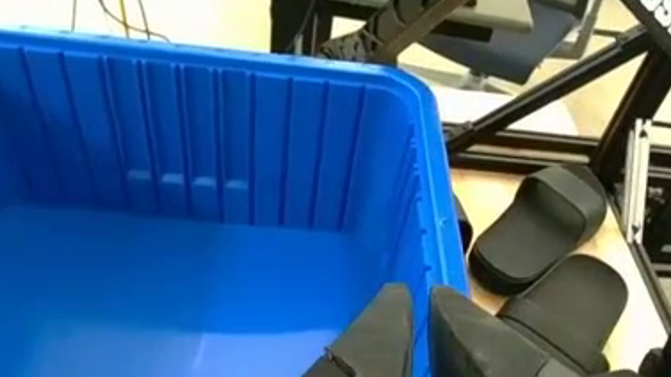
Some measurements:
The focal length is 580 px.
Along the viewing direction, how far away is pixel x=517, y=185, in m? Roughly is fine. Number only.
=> 0.74
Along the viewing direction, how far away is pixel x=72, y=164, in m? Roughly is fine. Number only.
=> 0.59
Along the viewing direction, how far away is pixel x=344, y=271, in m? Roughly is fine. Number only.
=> 0.60
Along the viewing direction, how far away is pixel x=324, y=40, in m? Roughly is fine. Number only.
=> 1.01
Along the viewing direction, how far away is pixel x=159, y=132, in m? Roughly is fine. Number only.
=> 0.56
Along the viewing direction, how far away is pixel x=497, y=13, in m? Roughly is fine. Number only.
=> 0.97
